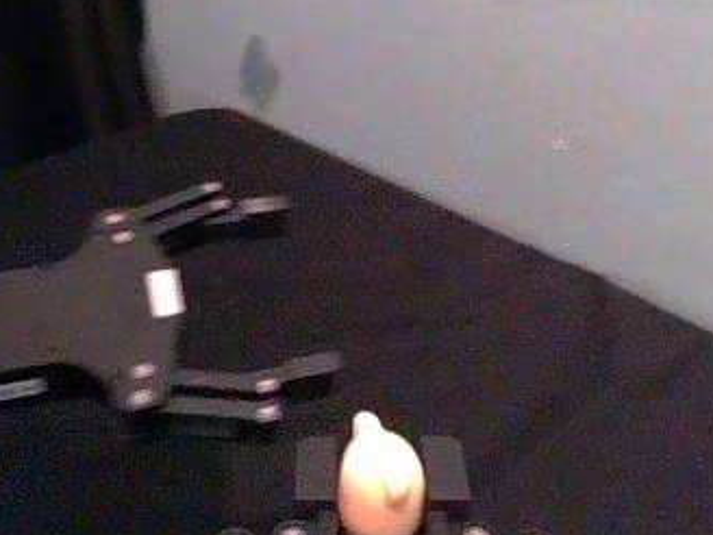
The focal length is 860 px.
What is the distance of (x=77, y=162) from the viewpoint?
2.402ft

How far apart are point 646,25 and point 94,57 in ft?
2.019

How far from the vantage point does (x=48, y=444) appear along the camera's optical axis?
43.7 cm

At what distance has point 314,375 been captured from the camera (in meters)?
0.297

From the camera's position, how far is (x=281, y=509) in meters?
0.391

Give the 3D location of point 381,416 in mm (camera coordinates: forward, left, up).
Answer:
(435, -12, -73)

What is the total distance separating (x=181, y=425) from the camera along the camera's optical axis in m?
0.289

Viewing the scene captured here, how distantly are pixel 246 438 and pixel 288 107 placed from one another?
483 mm

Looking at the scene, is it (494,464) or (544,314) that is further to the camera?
(544,314)

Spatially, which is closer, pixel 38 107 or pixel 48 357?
pixel 48 357

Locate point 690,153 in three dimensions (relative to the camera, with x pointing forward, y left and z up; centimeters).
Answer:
(44.2, -17.3, 6.0)

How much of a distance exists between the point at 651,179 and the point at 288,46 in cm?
34.2

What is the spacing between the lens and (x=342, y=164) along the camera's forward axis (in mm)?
677

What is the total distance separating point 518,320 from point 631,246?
81 millimetres

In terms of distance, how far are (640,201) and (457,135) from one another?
0.143 metres

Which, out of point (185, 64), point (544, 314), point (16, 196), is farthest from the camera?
point (185, 64)

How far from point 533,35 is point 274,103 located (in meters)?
0.313

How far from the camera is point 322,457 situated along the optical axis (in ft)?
0.499

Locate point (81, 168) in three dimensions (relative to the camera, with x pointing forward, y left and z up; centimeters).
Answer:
(72.3, 23.5, 8.5)

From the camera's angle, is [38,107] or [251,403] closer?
[251,403]

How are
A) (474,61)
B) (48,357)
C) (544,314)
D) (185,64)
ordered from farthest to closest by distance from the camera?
(185,64)
(474,61)
(544,314)
(48,357)

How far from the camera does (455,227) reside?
0.582 metres

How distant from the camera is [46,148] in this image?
36.64 inches
